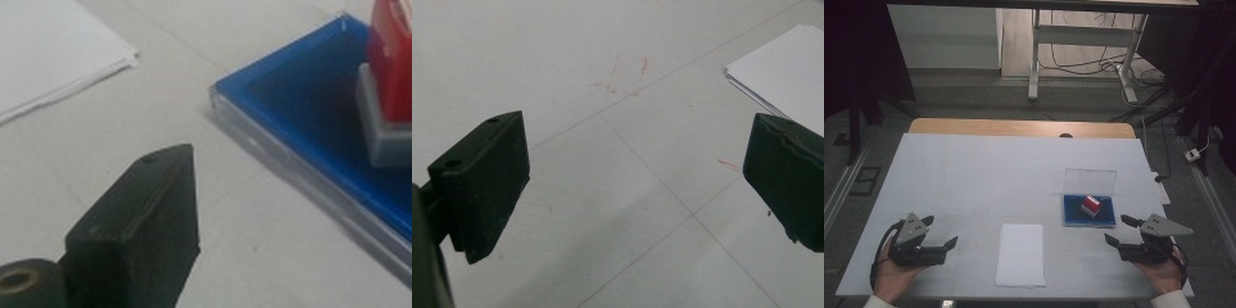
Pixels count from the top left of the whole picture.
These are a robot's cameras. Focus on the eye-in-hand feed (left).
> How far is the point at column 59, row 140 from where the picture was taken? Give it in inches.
8.9 inches from the camera.
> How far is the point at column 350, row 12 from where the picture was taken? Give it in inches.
9.6 inches from the camera.
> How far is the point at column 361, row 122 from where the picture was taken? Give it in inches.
7.5 inches from the camera.
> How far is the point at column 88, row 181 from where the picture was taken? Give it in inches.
8.1 inches from the camera.
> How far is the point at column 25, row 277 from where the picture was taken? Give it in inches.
2.8 inches from the camera.
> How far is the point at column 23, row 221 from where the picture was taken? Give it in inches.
7.7 inches from the camera.
